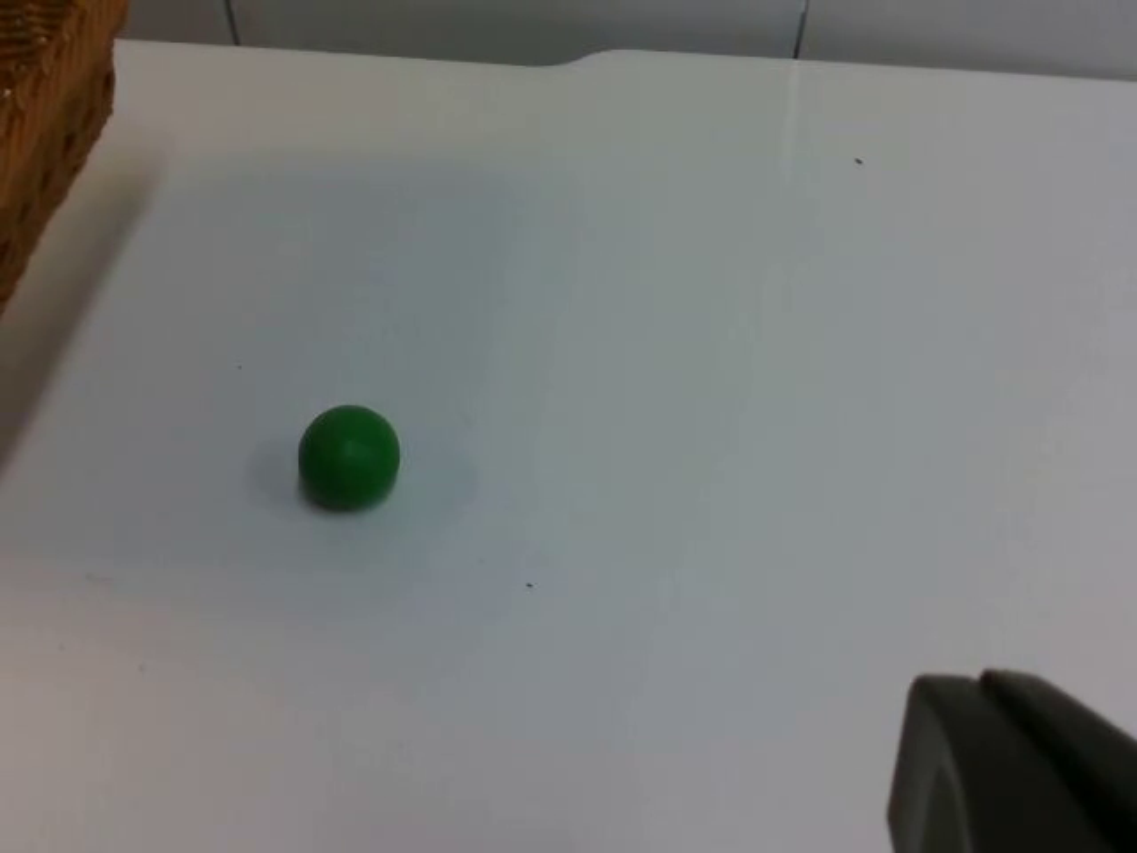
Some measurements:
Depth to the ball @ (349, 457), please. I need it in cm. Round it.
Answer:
45 cm
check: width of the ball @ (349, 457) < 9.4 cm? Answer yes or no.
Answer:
yes
